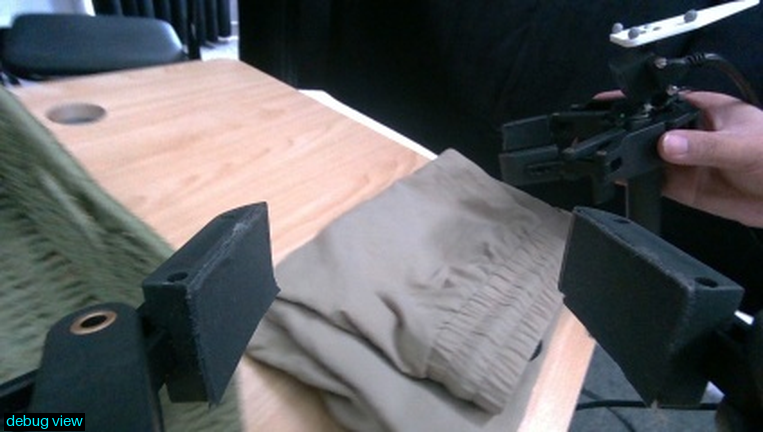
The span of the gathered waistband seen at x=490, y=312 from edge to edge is 48 millimeters.
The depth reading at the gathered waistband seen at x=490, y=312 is 247 millimeters.
